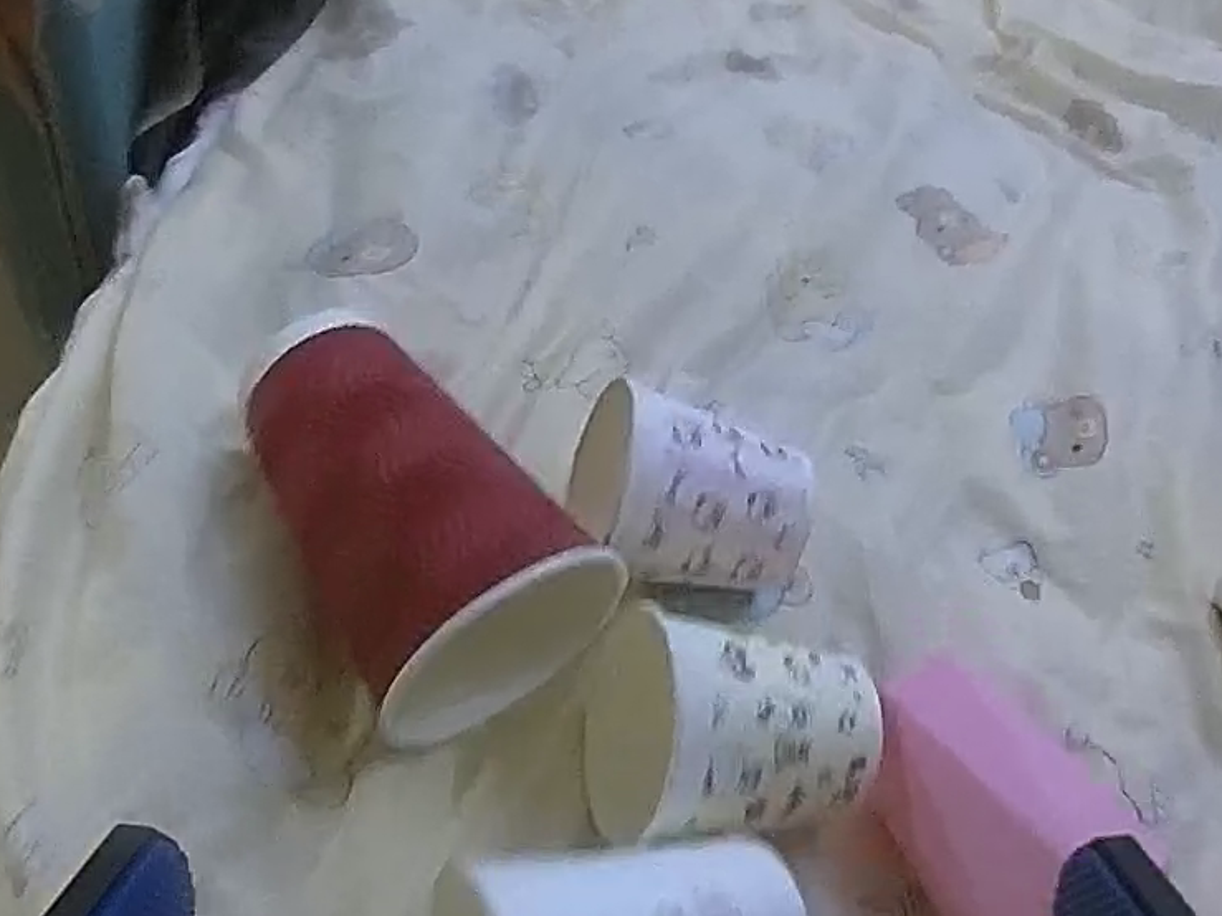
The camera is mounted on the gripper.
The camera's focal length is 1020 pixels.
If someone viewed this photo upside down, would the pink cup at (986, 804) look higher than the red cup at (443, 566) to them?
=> yes
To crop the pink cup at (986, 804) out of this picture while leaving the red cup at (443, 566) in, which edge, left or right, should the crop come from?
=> right
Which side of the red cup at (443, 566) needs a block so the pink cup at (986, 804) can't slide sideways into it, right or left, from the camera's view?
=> right
